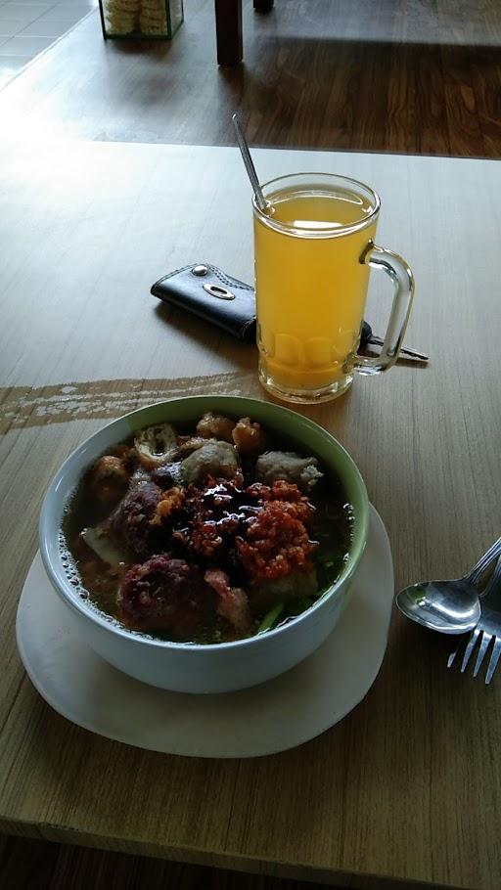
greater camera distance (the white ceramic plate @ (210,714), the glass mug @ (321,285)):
the glass mug
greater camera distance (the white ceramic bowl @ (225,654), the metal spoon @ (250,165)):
the metal spoon
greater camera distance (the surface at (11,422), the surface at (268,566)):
the surface at (11,422)
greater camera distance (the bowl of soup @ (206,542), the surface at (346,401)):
the surface at (346,401)
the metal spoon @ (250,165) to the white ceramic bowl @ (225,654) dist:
345 millimeters
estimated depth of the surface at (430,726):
535 millimeters
